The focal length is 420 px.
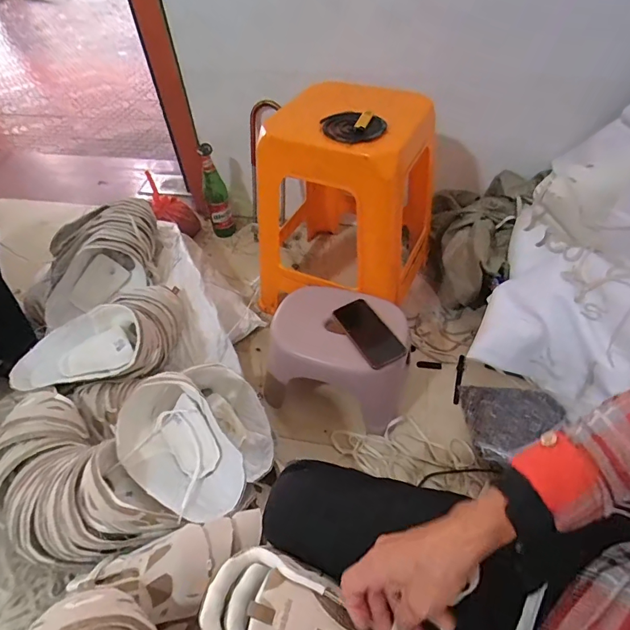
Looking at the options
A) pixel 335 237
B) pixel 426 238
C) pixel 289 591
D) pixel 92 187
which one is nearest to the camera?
pixel 289 591

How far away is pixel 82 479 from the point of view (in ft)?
1.959

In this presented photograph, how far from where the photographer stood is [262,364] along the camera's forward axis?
1.035 m

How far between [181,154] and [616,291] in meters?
1.259

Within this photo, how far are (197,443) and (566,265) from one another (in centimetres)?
87.8

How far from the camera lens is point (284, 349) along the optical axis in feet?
2.695

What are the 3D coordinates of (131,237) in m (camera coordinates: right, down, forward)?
(-0.458, -0.192, 1.052)

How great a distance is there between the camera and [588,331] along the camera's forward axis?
2.858ft

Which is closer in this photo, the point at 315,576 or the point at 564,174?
the point at 315,576

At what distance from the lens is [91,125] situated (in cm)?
217.4

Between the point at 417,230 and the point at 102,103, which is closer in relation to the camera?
the point at 417,230

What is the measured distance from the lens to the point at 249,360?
104.0 cm

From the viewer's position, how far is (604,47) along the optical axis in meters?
0.872

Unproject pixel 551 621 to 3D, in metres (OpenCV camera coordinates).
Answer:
(0.187, 0.243, 0.335)

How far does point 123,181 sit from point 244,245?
0.742 meters

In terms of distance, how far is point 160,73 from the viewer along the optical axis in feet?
3.694

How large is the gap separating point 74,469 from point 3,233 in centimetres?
135.2

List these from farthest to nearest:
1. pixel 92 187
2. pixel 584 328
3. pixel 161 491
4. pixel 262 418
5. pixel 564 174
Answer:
pixel 92 187 → pixel 564 174 → pixel 584 328 → pixel 262 418 → pixel 161 491

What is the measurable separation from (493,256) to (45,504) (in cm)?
101.3

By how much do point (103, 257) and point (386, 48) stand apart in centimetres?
84.6

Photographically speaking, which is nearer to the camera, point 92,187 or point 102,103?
point 92,187

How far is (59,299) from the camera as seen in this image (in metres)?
0.985

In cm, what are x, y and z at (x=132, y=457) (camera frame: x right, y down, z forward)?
(-28.6, 22.3, 66.0)
